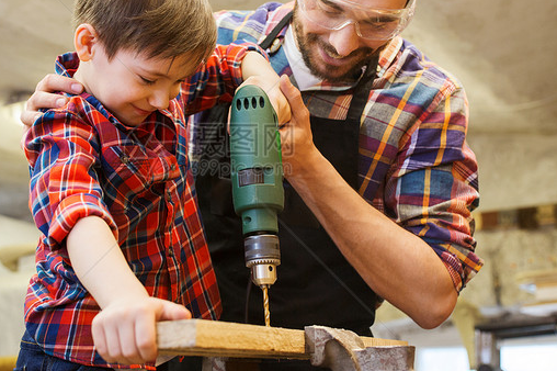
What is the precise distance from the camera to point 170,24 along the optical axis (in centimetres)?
134

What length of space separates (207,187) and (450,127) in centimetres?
56

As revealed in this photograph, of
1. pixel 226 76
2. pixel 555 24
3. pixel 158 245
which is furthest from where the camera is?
pixel 555 24

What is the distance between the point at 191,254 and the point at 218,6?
2.29 meters

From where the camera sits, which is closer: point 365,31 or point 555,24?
point 365,31

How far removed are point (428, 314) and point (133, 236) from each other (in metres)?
0.64

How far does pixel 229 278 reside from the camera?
1.75m

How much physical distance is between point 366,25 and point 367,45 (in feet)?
0.19

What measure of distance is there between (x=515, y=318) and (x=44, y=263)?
16.8ft

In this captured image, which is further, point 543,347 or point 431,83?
point 543,347

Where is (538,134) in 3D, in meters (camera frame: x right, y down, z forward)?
(1.93, -0.38, 5.97)

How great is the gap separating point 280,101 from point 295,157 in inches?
4.9

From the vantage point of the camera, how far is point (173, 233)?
4.90ft

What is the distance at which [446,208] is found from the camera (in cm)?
168

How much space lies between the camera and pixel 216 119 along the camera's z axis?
182cm

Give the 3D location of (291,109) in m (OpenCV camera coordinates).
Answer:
(0.02, -0.15, 1.55)

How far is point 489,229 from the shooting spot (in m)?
5.98

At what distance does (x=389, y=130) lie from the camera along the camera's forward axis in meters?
1.74

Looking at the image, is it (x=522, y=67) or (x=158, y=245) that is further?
(x=522, y=67)

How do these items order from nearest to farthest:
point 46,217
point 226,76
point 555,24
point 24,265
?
point 46,217
point 226,76
point 555,24
point 24,265

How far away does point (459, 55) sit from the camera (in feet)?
14.2

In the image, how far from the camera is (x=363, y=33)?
1640 mm

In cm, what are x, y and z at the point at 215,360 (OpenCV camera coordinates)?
(-9, 26, 117)
